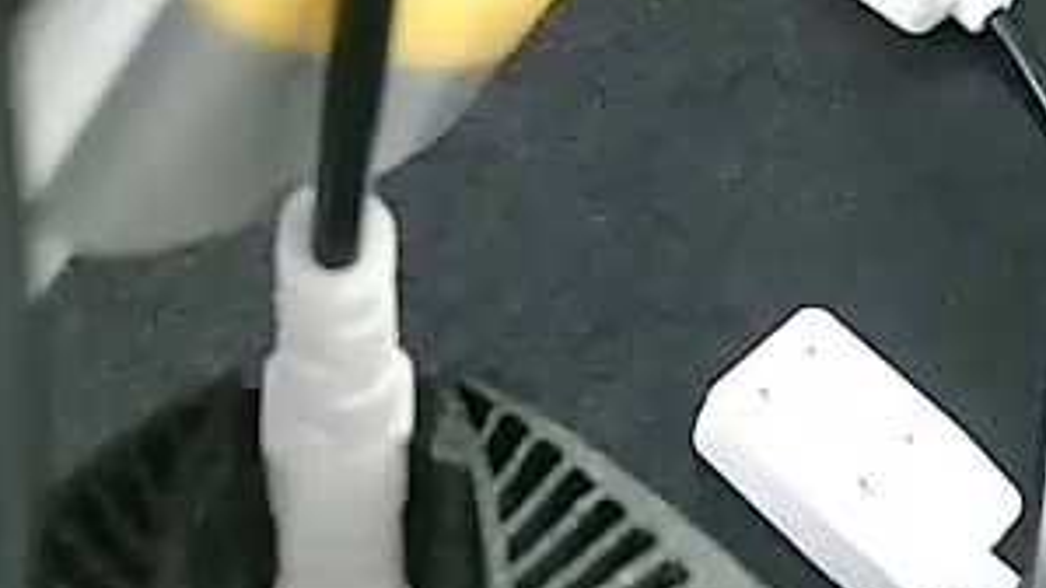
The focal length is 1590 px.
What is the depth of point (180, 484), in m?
0.116
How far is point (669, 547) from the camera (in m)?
0.106
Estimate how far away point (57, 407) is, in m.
0.288
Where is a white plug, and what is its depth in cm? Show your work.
Pixel: (334, 516)
Endpoints: (261, 435), (411, 444)
Size in the image = sqrt((411 - 261)^2 + (444 - 435)^2) = 150 px
Real size: about 1.2 cm
Distance = focal length * real size / size in the image = 1590 * 1.2 / 150 = 12.7 cm
